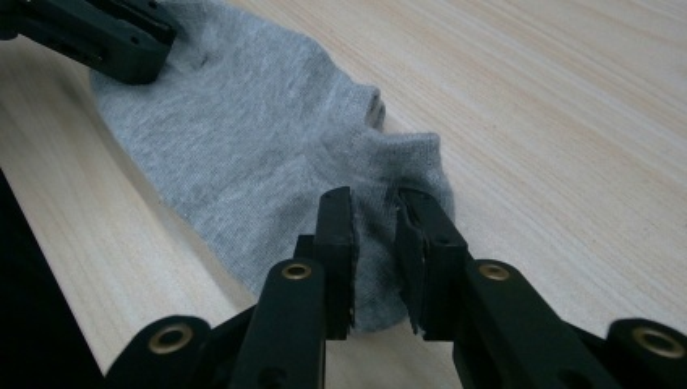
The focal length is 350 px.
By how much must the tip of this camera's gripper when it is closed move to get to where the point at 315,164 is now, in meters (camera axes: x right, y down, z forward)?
(-0.018, -0.016, 0.003)

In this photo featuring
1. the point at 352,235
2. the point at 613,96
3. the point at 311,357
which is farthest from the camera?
the point at 613,96

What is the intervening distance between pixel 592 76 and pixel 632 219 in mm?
67

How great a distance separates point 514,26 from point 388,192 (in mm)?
128

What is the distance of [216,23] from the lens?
0.497ft

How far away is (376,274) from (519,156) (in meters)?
0.083

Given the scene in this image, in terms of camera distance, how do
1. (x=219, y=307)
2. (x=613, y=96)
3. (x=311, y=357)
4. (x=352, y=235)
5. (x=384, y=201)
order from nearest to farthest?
(x=311, y=357)
(x=352, y=235)
(x=384, y=201)
(x=219, y=307)
(x=613, y=96)

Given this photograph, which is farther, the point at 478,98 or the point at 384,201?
the point at 478,98

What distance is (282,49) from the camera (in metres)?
0.141

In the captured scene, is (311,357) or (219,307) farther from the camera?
(219,307)

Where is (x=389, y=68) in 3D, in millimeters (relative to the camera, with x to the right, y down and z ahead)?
(21, -58, 162)

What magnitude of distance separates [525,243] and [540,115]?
0.058 m

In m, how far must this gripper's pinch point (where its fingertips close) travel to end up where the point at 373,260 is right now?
0.021

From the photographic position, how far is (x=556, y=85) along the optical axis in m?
0.152

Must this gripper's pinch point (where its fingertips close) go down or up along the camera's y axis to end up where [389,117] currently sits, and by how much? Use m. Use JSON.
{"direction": "up", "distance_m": 0.039}

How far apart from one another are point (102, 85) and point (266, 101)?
71 millimetres

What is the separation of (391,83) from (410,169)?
0.077 m

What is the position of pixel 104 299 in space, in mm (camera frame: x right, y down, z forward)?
(-84, 37, 124)

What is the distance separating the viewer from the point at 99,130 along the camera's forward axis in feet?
0.517

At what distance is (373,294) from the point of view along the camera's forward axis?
3.62 inches

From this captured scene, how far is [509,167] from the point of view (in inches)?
5.35

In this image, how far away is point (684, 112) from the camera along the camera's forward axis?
0.142m

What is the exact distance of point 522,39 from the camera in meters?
0.165

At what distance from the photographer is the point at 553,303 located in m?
0.113

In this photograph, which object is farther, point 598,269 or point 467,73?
point 467,73

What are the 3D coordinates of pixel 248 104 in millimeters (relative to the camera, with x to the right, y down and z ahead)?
(-36, -34, 135)

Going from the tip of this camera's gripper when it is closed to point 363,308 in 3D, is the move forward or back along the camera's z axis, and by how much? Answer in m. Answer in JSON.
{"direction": "back", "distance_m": 0.021}
